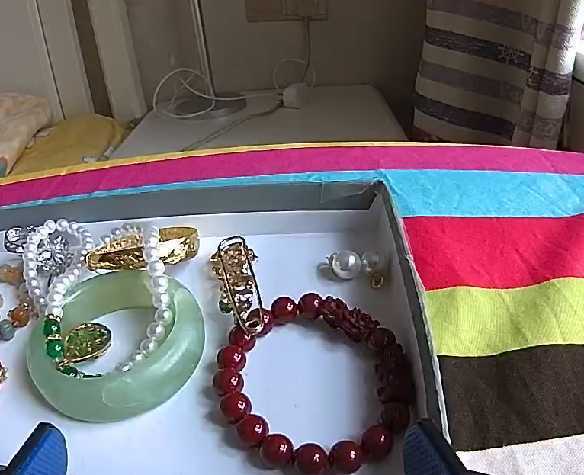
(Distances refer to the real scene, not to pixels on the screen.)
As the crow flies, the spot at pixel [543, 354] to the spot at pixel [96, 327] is 19.9 cm.
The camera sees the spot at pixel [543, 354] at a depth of 18.0 cm.
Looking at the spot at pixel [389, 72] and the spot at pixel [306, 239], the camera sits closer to the spot at pixel [306, 239].
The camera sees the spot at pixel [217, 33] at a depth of 96.7 cm.
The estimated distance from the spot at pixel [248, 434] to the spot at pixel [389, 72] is 100.5 cm.
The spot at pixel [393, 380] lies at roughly 16.0 cm from the camera.
